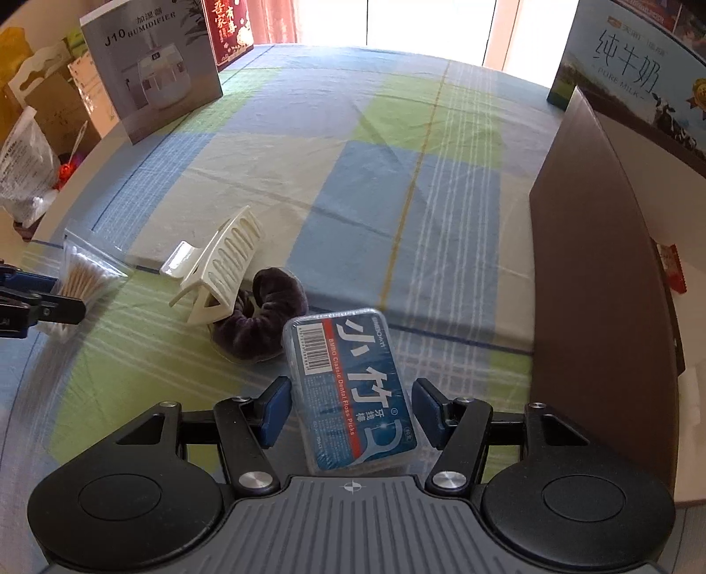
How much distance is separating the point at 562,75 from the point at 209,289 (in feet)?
1.627

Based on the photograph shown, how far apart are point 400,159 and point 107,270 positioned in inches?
10.57

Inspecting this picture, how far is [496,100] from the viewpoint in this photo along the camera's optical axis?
13.28 inches

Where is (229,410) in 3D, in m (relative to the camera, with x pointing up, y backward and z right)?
(-0.030, -0.087, -0.035)

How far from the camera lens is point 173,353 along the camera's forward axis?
7.76 inches

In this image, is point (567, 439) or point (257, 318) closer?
point (567, 439)

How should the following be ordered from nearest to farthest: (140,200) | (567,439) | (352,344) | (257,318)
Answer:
1. (567,439)
2. (352,344)
3. (257,318)
4. (140,200)

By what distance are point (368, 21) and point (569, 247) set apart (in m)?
1.529

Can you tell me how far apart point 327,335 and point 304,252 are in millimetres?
107

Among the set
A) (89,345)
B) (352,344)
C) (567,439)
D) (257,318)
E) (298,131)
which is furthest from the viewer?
(298,131)

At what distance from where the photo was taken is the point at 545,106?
343 mm

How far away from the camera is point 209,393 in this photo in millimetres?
186

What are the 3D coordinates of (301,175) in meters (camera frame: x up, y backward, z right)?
(0.111, -0.265, -0.043)

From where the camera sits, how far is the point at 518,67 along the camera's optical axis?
3.523 ft

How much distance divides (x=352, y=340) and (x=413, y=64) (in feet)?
1.453

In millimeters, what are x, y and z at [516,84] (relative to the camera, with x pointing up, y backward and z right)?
(333, -369, 248)

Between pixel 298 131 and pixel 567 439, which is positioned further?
pixel 298 131

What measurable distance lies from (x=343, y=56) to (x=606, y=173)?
43.1 cm

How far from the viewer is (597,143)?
129 mm

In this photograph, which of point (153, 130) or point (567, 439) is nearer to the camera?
point (567, 439)

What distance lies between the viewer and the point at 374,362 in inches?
5.25

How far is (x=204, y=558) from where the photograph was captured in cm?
3.5

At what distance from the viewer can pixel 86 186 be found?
0.918 feet
